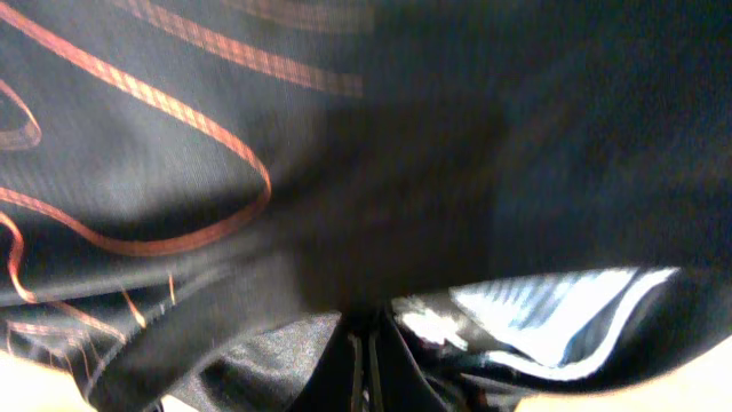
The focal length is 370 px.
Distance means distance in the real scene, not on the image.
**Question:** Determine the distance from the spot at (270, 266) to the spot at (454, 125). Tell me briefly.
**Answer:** Around 7.3 cm, point to point.

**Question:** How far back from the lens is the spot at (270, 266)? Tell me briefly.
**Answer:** The camera is 12.3 cm from the spot at (270, 266).

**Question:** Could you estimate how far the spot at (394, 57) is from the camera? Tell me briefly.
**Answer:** It's 8.8 cm away.

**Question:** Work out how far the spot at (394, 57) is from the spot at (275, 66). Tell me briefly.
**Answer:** They're about 3.0 cm apart.

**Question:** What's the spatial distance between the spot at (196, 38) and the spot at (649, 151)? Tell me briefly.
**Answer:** Straight line: 12.1 cm.

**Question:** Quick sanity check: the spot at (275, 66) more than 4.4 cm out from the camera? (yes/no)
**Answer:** yes

